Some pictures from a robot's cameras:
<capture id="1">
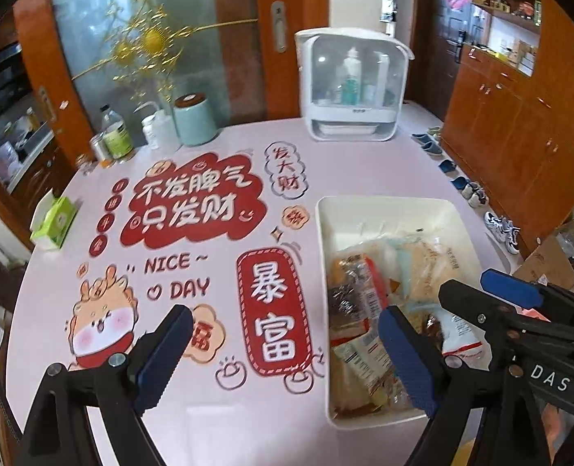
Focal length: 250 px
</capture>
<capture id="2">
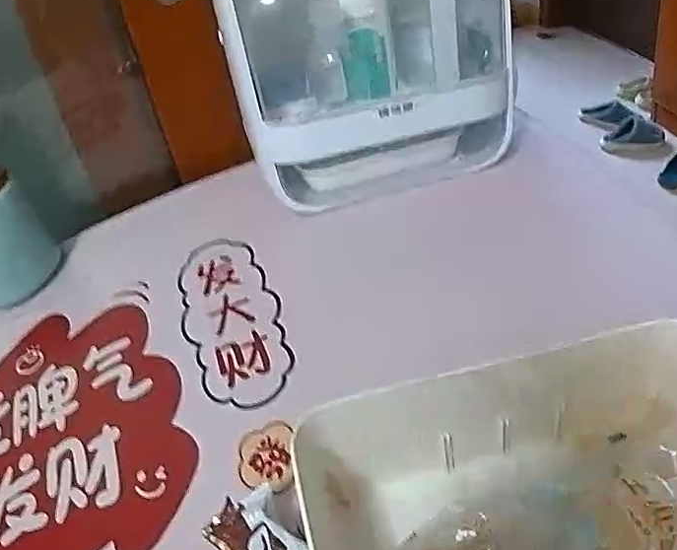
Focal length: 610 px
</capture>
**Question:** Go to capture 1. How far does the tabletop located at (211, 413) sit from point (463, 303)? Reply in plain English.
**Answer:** Point (463, 303) and the tabletop located at (211, 413) are 0.322 meters apart.

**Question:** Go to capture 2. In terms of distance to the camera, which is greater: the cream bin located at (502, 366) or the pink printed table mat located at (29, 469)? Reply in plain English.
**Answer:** Measured from the camera, the farther of the cream bin located at (502, 366) and the pink printed table mat located at (29, 469) is the pink printed table mat.

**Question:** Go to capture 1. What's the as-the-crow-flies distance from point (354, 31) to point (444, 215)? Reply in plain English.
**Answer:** A straight line from point (354, 31) to point (444, 215) would be 0.454 meters long.

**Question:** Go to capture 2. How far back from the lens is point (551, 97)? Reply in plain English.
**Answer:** The distance between the lens and point (551, 97) is 2.316 meters.

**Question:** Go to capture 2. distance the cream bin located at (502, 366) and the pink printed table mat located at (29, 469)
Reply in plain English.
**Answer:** A string stretched from the cream bin located at (502, 366) to the pink printed table mat located at (29, 469) would measure 0.384 meters.

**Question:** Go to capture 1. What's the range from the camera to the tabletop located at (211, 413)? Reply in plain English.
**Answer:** The distance from the camera to the tabletop located at (211, 413) is 0.262 meters.

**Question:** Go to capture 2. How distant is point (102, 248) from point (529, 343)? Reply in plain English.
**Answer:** Straight-line distance, point (529, 343) to point (102, 248): 0.471 meters.

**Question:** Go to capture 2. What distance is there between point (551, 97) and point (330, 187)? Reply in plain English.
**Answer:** A straight line from point (551, 97) to point (330, 187) would be 2.028 meters long.

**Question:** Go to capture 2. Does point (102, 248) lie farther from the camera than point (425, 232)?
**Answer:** yep

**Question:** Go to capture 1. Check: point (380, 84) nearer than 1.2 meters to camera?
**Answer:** yep

